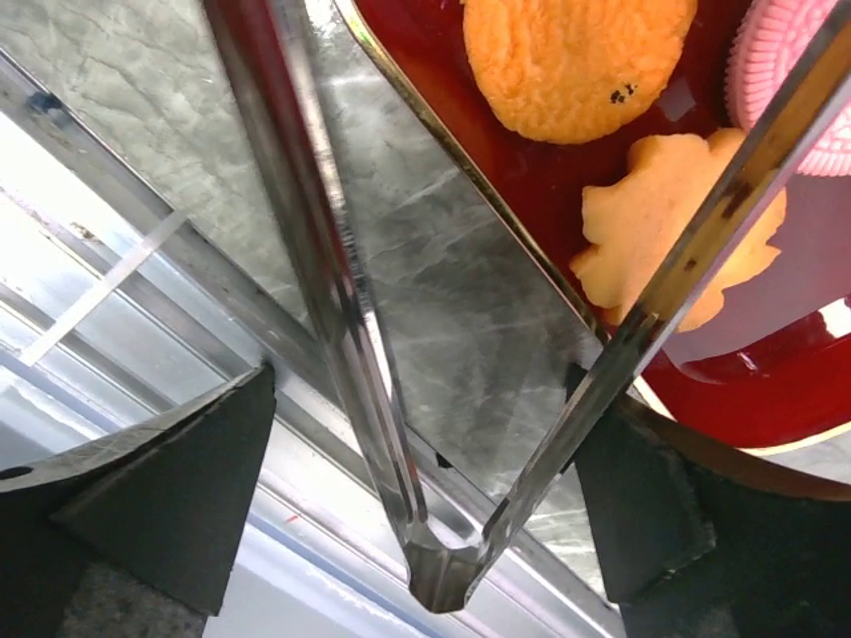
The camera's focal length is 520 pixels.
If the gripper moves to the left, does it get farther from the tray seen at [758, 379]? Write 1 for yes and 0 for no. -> 1
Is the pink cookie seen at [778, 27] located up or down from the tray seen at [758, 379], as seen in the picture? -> Up
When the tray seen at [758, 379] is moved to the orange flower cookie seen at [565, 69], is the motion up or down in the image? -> Up
